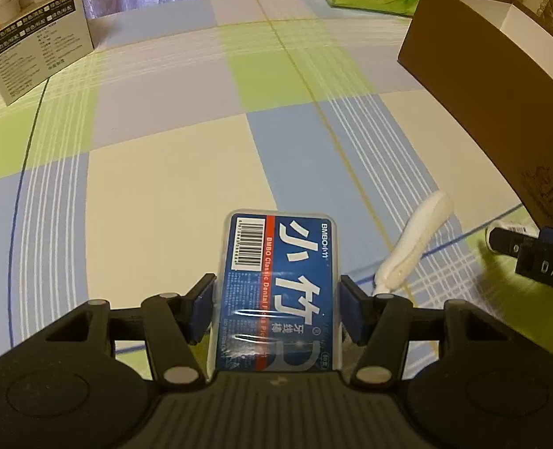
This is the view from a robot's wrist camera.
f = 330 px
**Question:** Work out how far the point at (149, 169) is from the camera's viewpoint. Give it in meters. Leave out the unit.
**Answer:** 0.249

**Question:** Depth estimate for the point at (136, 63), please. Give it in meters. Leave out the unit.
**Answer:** 0.315

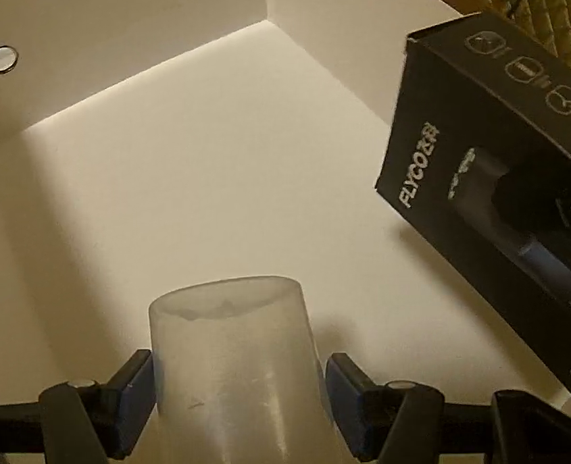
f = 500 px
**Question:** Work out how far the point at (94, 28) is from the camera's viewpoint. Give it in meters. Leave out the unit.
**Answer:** 0.291

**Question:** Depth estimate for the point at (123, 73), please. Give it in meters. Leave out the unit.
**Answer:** 0.334

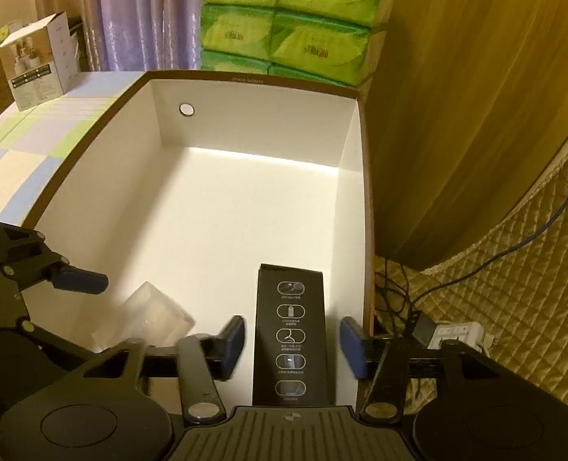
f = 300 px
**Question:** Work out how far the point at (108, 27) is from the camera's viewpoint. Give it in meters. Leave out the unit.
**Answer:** 1.114

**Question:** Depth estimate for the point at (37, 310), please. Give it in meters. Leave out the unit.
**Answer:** 0.175

